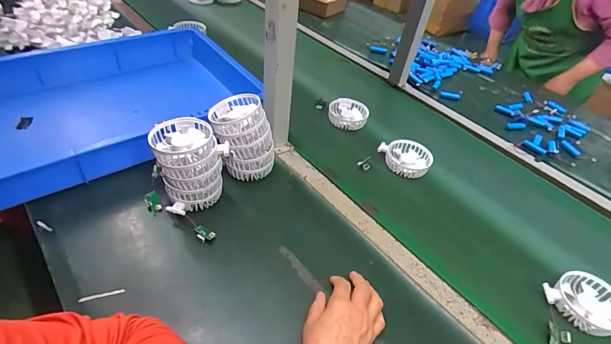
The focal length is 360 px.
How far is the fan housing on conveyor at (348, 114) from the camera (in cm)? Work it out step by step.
Edge pixels: (328, 114), (369, 114)
Actual span ≈ 9.8 cm
Span in the image = 369 − 328 = 41 px
Distance = focal length × actual span / span in the image = 360 × 9.8 / 41 = 86.0 cm
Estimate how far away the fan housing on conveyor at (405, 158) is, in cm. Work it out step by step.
Edge pixels: (378, 146), (429, 169)
Actual span ≈ 11.5 cm
Span in the image = √((429 − 378)² + (169 − 146)²) = 56 px
Distance = focal length × actual span / span in the image = 360 × 11.5 / 56 = 73.9 cm
